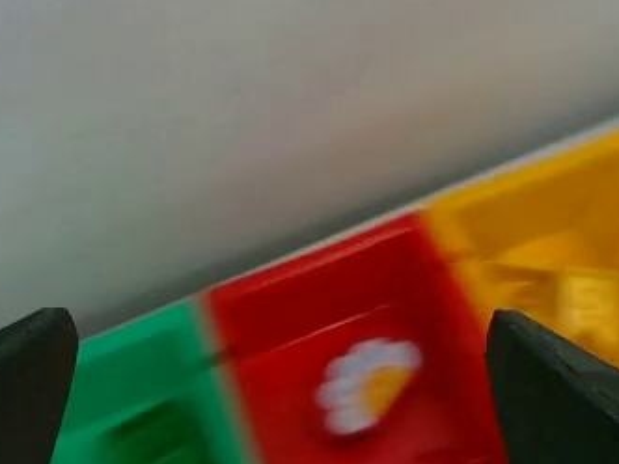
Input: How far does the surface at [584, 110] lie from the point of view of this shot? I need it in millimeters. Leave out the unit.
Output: 496
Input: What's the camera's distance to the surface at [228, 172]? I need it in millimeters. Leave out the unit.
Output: 415
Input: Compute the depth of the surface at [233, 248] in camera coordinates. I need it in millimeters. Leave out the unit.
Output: 474
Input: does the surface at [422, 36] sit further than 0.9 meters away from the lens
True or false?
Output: false
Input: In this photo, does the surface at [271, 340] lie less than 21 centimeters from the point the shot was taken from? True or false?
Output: false
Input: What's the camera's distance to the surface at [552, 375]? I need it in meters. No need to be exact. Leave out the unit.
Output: 0.11
